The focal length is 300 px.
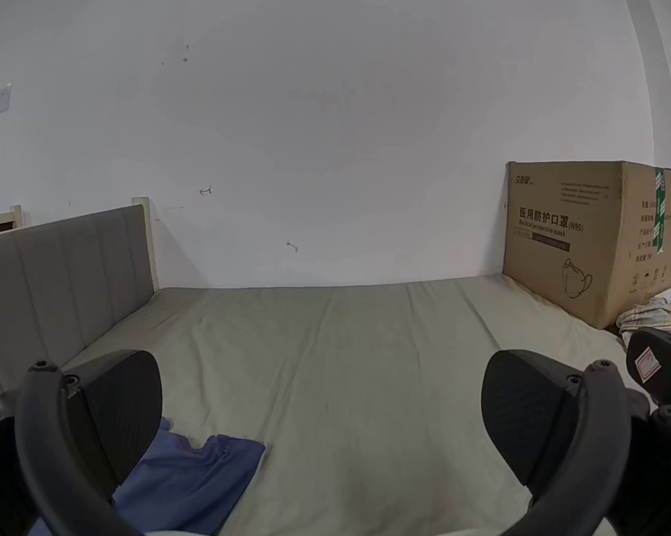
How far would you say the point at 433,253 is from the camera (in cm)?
119.7

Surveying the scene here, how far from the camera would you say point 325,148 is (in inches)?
41.07

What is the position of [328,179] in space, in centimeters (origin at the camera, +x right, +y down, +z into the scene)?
(-2.5, -32.4, 107.8)

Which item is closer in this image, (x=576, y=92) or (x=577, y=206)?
(x=577, y=206)

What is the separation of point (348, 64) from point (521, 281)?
1.111 meters

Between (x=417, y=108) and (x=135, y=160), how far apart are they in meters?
1.148

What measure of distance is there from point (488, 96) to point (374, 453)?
1290 millimetres

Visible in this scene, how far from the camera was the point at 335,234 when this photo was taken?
1.139 metres

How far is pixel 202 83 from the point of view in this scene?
36.40 inches

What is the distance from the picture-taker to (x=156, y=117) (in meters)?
0.943

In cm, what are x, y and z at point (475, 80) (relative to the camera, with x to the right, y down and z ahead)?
(59.6, -74.5, 99.4)

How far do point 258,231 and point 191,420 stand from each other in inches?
30.04

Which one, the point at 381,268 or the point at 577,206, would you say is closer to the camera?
the point at 577,206

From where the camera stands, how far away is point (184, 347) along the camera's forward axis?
724 millimetres

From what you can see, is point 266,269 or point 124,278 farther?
point 266,269

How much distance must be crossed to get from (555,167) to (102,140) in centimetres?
177.6

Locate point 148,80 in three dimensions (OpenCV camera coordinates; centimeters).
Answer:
(-75.9, -72.4, 89.0)

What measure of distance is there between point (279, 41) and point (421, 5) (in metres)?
0.625

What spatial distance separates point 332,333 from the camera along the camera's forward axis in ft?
2.710

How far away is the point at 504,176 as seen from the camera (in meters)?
1.130

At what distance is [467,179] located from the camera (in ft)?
3.679
